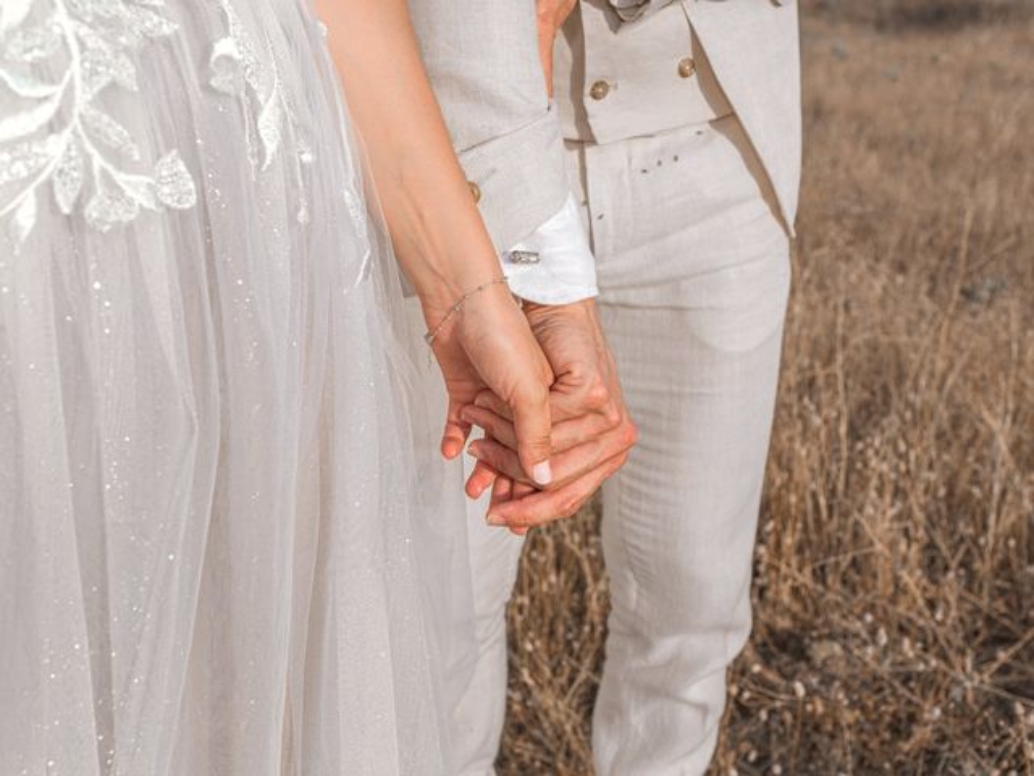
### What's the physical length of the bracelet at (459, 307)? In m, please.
0.06

